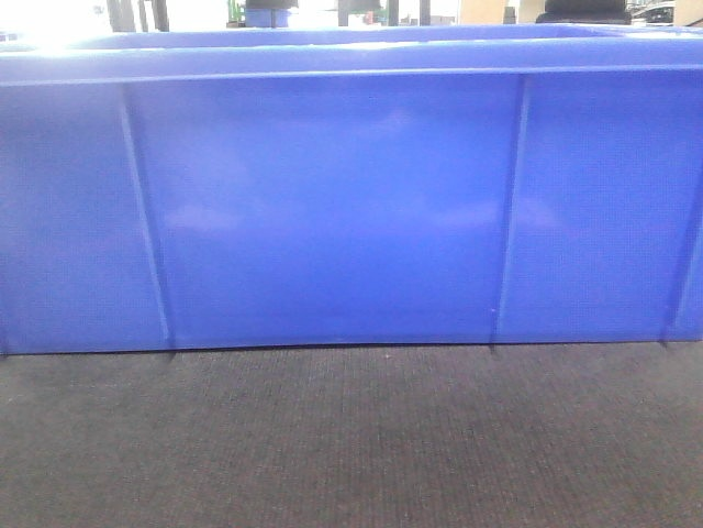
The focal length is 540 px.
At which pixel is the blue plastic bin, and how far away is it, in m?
(227, 187), 0.283 m
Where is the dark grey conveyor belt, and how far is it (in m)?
(542, 435), 0.258 m
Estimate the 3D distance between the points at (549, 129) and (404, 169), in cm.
7.7
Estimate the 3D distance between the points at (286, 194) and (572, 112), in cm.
15.2
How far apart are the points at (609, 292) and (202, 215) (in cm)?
23.5
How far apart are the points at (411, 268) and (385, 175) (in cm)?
5.6
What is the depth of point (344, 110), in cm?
26.8
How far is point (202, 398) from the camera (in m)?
0.291
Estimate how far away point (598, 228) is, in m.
0.299
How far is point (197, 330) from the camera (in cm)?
32.3
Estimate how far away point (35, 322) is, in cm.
32.0
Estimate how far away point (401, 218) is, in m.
0.290
